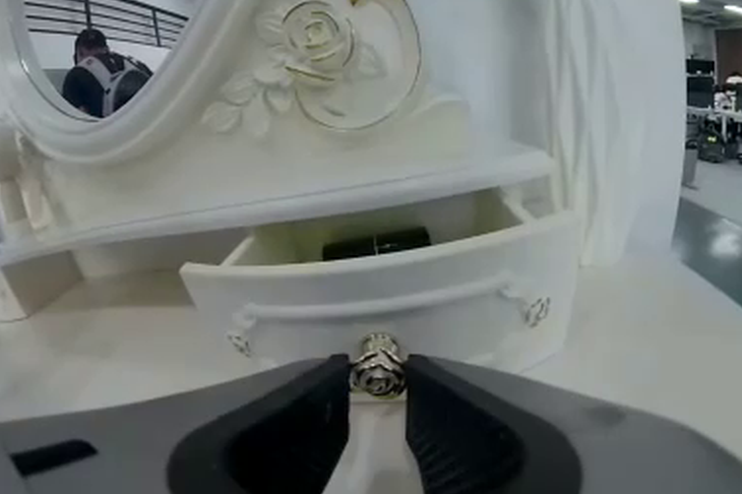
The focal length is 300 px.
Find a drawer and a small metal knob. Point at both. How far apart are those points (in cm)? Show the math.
Drawer: pixel (489, 294), depth ≈ 9.9 cm
Small metal knob: pixel (376, 353), depth ≈ 9.8 cm
Difference across the image ≈ 4.4 cm
Depth difference = 9.9 - 9.8 = 0.1 cm
Total distance = √(difference across the image² + depth difference²) = √(4.4² + 0.1²) = 4.4 cm
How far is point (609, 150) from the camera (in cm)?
15.0
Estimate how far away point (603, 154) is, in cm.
15.2
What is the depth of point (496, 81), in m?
0.27
